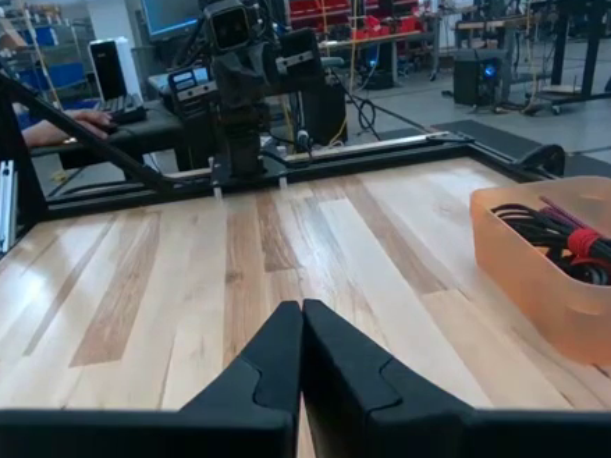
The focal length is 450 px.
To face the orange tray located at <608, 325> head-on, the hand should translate 0.211 meters right and 0.093 meters down.
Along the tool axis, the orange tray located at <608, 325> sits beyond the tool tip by 0.149 meters.
